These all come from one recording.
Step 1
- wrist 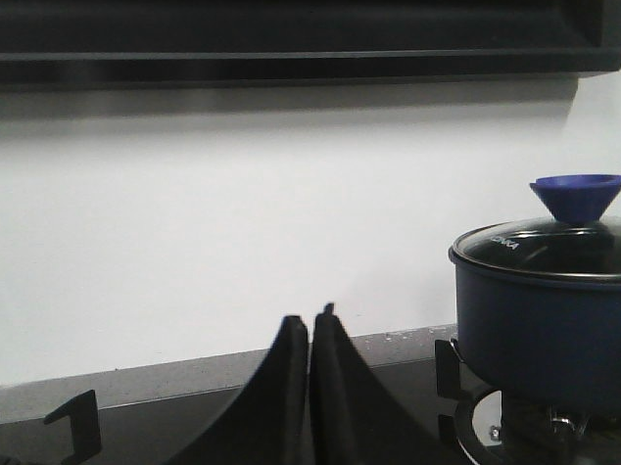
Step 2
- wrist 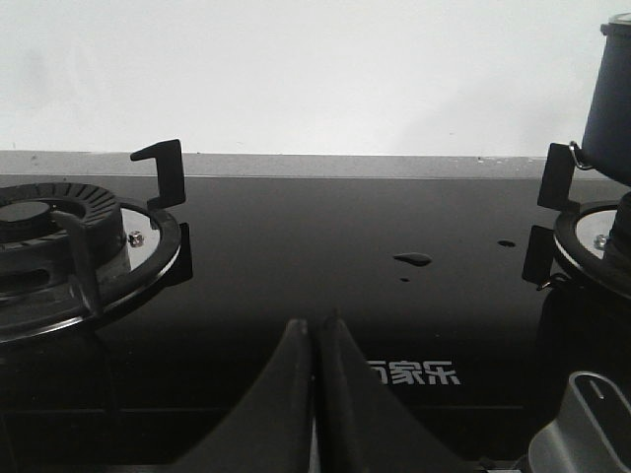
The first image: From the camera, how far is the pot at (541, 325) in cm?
The camera's distance to the pot at (541, 325) comes out to 29 cm.
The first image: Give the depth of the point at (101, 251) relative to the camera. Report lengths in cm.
The camera sees the point at (101, 251) at a depth of 54 cm.
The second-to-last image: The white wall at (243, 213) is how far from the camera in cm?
The picture puts the white wall at (243, 213) at a depth of 56 cm.
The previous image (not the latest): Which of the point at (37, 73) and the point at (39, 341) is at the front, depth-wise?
Of the point at (37, 73) and the point at (39, 341), the camera is closer to the point at (37, 73).
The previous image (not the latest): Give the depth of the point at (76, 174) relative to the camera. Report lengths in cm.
The camera's distance to the point at (76, 174) comes out to 52 cm.
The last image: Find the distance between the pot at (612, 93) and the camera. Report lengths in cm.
The scene depth at the pot at (612, 93) is 29 cm.
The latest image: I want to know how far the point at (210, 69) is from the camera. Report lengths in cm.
Seen from the camera, the point at (210, 69) lies at a depth of 52 cm.
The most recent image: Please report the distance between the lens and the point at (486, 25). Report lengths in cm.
From the look of it, the point at (486, 25) is 51 cm from the camera.
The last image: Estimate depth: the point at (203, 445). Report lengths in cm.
From the look of it, the point at (203, 445) is 6 cm from the camera.
